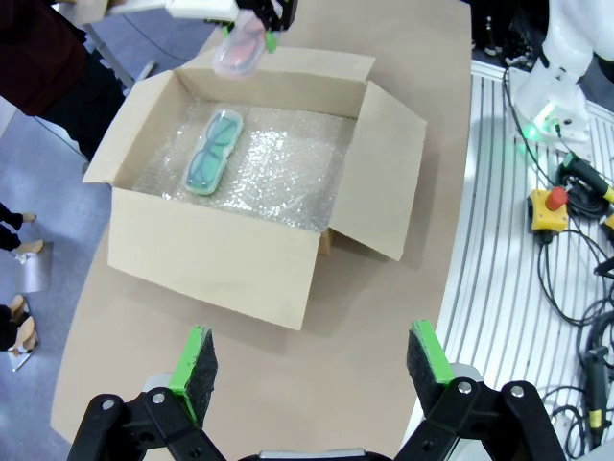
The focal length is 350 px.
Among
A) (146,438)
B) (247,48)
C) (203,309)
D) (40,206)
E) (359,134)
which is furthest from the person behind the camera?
(40,206)

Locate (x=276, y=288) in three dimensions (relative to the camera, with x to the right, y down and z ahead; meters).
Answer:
(-0.048, 0.053, 0.441)

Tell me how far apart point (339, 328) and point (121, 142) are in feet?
1.57

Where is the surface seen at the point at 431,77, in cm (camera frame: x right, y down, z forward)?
(23.2, -33.6, 60.1)

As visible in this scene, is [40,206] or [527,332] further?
[40,206]

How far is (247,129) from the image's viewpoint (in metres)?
0.60

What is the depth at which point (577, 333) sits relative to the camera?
555 millimetres

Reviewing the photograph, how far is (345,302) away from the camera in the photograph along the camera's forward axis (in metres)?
0.49

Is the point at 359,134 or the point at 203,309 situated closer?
the point at 359,134

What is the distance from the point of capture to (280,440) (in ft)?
1.45

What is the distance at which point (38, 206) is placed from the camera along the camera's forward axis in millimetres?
1703

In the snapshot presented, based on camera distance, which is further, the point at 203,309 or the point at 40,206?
the point at 40,206

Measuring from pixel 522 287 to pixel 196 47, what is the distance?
220.9 centimetres

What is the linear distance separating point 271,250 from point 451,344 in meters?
0.39

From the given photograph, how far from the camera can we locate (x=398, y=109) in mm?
498

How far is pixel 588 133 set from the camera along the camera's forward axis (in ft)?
2.15

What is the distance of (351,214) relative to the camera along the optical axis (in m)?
0.42

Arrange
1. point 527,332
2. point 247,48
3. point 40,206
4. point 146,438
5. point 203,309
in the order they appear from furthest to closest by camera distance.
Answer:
point 40,206
point 527,332
point 203,309
point 247,48
point 146,438

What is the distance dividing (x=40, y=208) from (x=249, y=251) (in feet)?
6.81

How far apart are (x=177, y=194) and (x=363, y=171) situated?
33.0 cm

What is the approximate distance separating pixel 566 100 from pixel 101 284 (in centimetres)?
105.8

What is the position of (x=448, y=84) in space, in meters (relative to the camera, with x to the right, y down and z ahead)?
(0.264, -0.318, 0.592)

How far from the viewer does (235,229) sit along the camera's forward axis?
17.45 inches
